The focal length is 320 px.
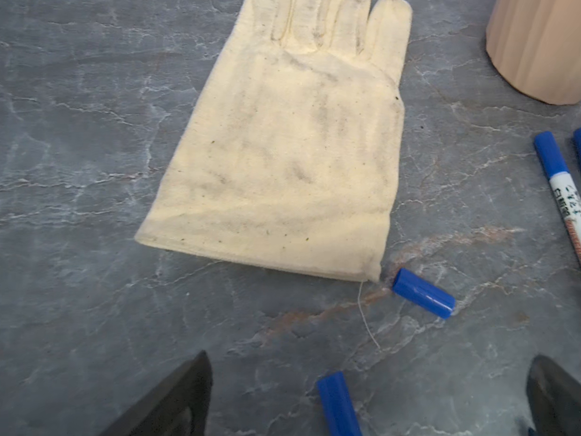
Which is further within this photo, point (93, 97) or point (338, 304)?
point (93, 97)

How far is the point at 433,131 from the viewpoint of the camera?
217mm

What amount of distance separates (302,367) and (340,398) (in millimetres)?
24

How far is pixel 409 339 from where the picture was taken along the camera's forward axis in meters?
0.169

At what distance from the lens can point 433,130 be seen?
218 millimetres

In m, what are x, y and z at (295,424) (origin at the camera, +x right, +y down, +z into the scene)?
(0.004, 0.091, 0.159)

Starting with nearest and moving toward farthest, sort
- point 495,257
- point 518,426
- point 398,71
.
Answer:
1. point 518,426
2. point 495,257
3. point 398,71

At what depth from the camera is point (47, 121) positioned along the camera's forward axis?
0.735ft

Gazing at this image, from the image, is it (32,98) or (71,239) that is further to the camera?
(32,98)

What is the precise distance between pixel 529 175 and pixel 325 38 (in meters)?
0.184

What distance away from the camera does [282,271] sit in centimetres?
18.5

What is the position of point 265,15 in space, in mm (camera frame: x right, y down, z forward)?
(-17, -143, 241)

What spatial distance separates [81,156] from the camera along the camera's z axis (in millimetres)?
215

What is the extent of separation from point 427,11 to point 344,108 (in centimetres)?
14.9

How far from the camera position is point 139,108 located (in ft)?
0.745

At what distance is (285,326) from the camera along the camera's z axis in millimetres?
175

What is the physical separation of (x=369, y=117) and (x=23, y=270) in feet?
0.667

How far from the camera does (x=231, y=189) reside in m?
0.199

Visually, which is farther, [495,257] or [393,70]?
[393,70]

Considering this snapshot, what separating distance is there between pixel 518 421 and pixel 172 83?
11.23 inches

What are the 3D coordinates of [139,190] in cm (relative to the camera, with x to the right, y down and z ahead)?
(-8.4, -1.5, 20.6)

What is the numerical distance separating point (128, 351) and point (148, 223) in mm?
59

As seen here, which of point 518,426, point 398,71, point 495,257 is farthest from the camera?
point 398,71
